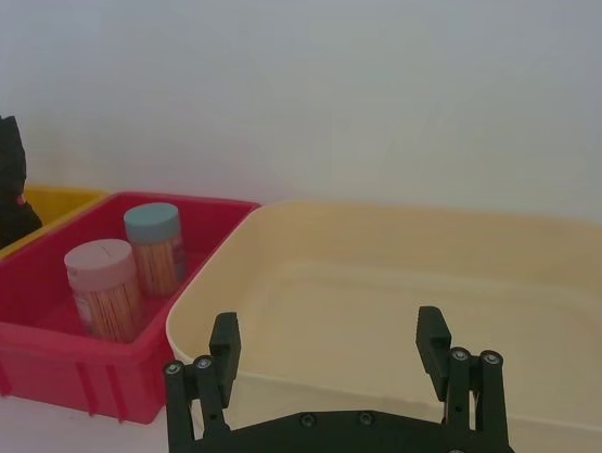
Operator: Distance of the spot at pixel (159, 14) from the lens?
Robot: Maybe 42.1 centimeters.
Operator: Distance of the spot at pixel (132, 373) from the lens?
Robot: Maybe 26.3 centimeters.
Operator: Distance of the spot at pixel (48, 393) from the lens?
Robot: Maybe 30.2 centimeters.
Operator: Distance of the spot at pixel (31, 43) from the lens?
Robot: Maybe 46.7 centimeters.
